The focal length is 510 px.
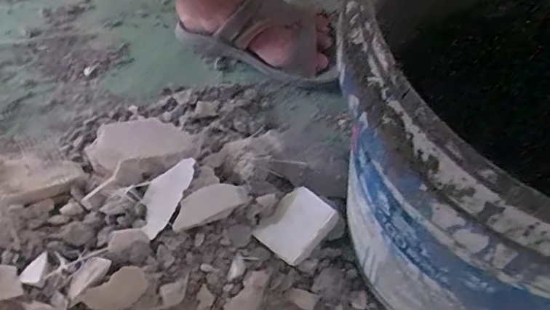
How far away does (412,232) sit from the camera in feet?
1.106

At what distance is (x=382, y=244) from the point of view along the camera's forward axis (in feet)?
1.360

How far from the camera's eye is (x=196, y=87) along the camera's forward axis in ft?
2.315

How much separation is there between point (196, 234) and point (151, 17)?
0.365 m

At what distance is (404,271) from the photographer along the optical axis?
40.2 centimetres

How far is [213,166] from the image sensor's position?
0.573m

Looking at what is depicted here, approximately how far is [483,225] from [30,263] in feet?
1.452

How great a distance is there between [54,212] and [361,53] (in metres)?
0.426

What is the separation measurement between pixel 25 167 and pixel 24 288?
5.68 inches

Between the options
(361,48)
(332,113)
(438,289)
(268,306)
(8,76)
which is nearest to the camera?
(361,48)

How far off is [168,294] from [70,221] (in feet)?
0.457

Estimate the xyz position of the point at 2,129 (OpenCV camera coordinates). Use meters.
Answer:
(-0.366, -0.035, 0.683)

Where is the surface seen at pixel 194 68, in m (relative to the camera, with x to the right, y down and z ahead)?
(-0.115, -0.123, 0.725)

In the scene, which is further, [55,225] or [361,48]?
[55,225]

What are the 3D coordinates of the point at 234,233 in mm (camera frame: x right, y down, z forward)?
(-43, 84, 540)

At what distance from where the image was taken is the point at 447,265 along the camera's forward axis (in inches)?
13.05

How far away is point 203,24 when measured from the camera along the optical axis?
718mm

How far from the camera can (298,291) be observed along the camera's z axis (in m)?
0.537

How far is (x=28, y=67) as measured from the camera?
2.384 feet

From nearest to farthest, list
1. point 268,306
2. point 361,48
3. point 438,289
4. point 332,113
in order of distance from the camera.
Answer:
point 361,48 → point 438,289 → point 268,306 → point 332,113

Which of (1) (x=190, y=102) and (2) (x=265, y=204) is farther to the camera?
(1) (x=190, y=102)

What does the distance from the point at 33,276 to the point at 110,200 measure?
0.104 m

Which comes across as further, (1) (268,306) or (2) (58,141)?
(2) (58,141)
